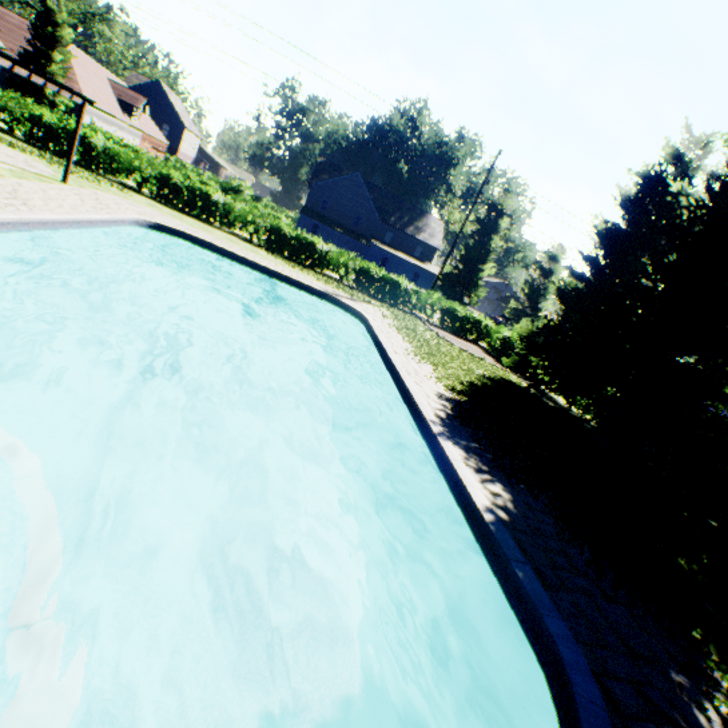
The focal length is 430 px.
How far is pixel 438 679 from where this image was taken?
5.88m

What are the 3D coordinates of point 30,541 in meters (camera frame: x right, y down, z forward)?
(-3.80, 2.03, 4.99)

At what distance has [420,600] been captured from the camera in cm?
704

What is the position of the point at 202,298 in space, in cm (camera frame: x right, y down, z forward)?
(-737, -300, 1999)

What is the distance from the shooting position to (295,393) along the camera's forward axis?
1478 cm

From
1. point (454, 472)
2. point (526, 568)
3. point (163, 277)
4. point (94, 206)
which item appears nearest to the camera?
point (526, 568)

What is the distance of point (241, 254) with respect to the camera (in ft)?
64.9

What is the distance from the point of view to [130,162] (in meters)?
24.5

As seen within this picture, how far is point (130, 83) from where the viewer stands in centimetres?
6822

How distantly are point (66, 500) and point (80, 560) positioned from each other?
1201 mm

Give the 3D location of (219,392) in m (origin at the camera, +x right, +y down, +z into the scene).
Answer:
(-4.02, 0.79, 12.16)

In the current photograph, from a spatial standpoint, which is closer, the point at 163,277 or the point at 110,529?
the point at 110,529

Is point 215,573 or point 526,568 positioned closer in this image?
point 526,568

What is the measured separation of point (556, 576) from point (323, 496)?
5.01m

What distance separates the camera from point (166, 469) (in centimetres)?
786

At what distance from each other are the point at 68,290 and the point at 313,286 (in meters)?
9.63

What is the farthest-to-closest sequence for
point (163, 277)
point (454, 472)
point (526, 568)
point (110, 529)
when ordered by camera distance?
1. point (163, 277)
2. point (454, 472)
3. point (110, 529)
4. point (526, 568)

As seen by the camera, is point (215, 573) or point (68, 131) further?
point (68, 131)

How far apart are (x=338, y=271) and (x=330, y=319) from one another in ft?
27.2

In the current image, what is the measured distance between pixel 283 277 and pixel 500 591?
1716 cm

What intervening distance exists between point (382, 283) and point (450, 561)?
76.3ft

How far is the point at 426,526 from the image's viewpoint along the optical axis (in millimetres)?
7713

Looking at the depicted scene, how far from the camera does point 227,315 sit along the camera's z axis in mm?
20373
